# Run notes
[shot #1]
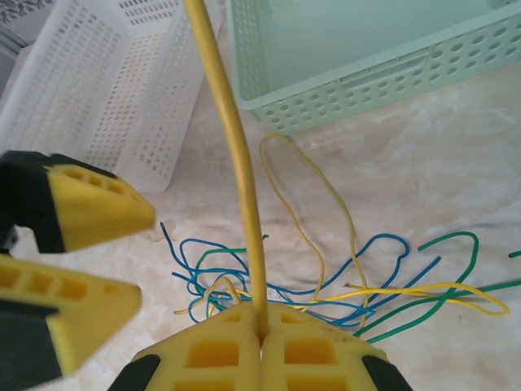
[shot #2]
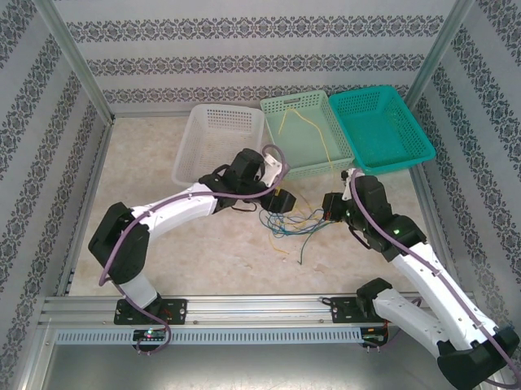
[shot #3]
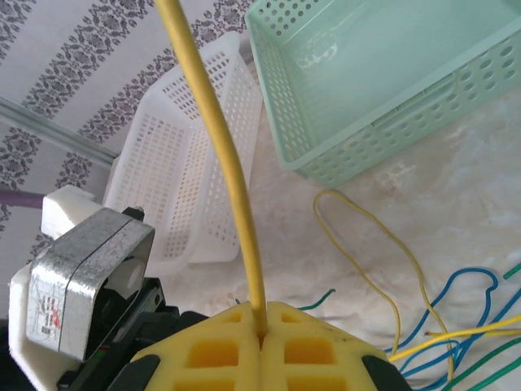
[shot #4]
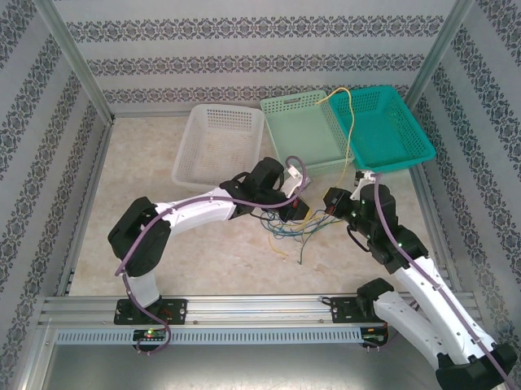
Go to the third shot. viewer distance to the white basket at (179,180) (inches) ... 23
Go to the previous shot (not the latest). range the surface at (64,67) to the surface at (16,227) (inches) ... 15
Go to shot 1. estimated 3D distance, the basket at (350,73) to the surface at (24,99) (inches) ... 18
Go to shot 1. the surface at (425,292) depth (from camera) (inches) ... 10
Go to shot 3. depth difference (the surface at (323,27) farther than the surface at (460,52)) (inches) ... 6
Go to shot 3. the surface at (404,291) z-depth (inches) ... 11
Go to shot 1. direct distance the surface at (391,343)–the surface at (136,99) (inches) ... 18
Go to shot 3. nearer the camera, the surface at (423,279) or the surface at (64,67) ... surface at (423,279)
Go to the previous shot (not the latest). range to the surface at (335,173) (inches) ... 13
